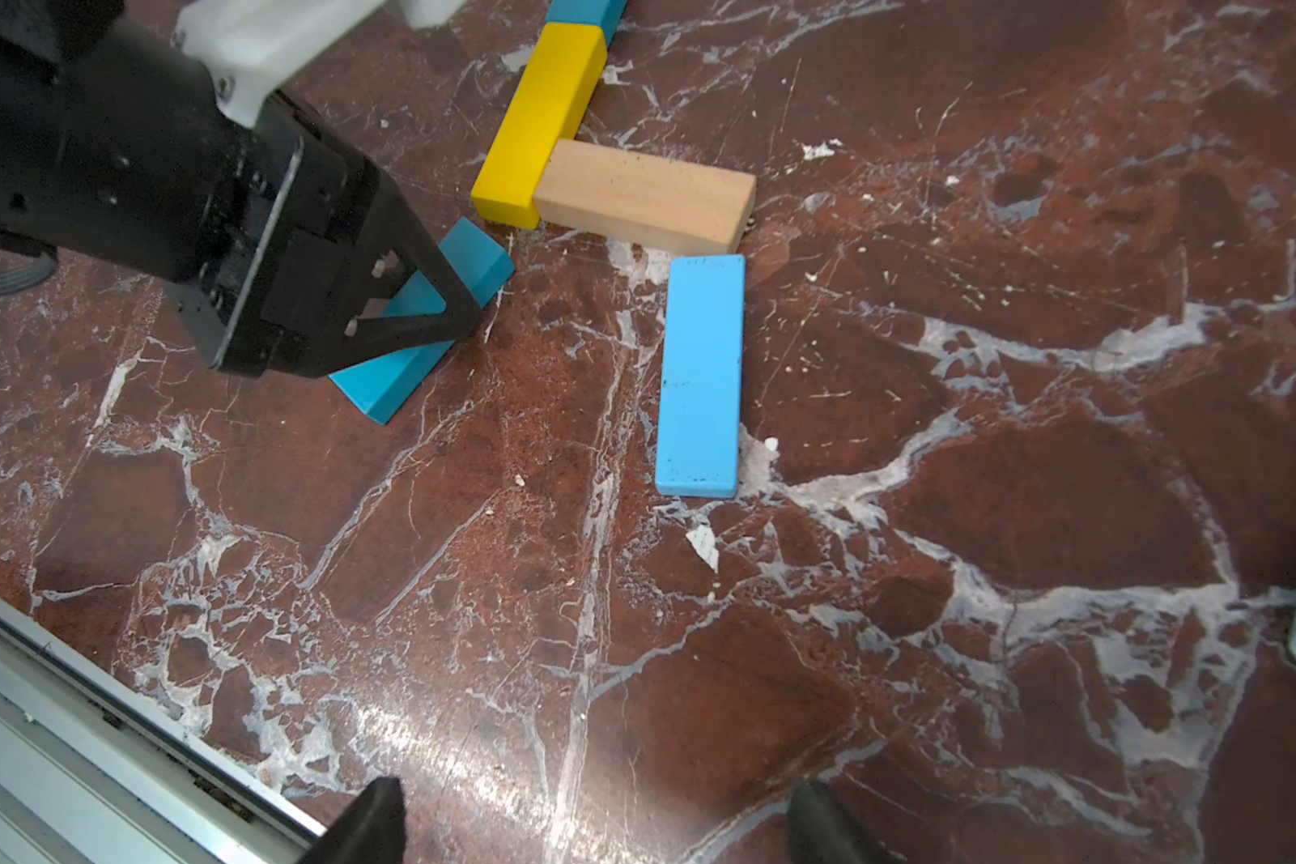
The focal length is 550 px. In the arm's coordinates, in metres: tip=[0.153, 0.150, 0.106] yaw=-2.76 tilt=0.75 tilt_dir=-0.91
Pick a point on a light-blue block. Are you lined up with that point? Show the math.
Light-blue block: at (703, 332)
Where the gripper would land if it went straight down: (668, 718)
Error right in the picture ≈ 0.019 m
Error up in the picture ≈ 0.129 m
Picture right, in the arm's axes = (cos(yaw), sin(yaw)) = (cos(-2.76), sin(-2.76)) = (-0.928, -0.372)
Picture up, in the arm's axes = (-sin(yaw), cos(yaw)) = (0.372, -0.928)
Move = error right × picture right + error up × picture up = 0.019 × (-0.928, -0.372) + 0.129 × (0.372, -0.928) = (0.030, -0.127) m
New position = tip + move = (0.153, 0.150) + (0.030, -0.127) = (0.183, 0.023) m
Distance to move = √(0.030² + (-0.127)²) = 0.130 m
Lined up (within 0.02 m)? 0.130 ≥ 0.02, so no
